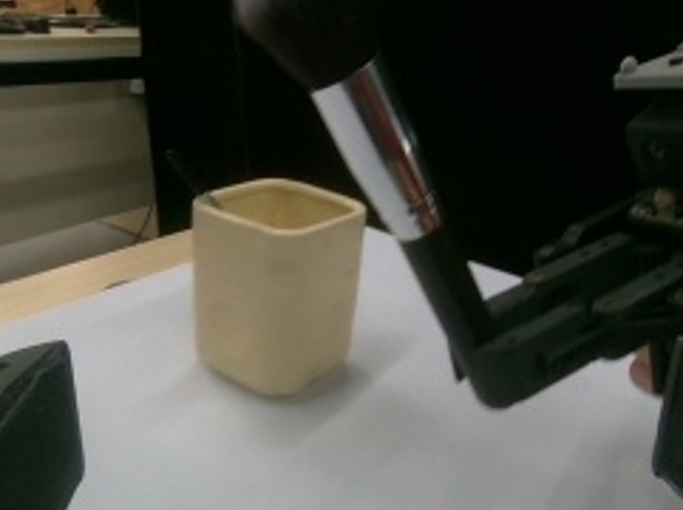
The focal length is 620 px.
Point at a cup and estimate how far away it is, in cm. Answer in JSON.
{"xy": [279, 239], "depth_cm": 31.5}
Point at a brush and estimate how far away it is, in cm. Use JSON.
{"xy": [307, 18], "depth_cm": 14.6}
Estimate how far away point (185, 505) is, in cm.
29.3
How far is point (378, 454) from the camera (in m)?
0.34
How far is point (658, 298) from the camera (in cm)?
20.2
